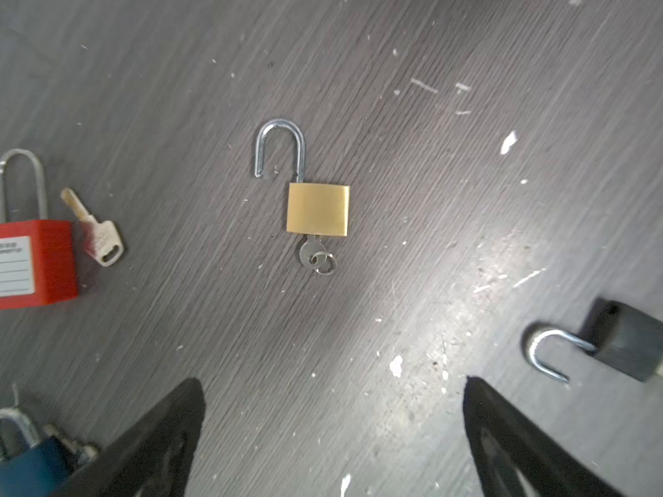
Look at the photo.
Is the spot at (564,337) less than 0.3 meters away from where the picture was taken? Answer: yes
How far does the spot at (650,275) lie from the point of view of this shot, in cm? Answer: 15.8 centimeters
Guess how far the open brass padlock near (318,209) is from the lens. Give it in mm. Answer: 155 millimeters
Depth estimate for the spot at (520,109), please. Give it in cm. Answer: 15.7 centimeters
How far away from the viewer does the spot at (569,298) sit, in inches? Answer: 6.3 inches
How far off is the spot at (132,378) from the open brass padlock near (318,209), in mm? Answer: 153 millimeters
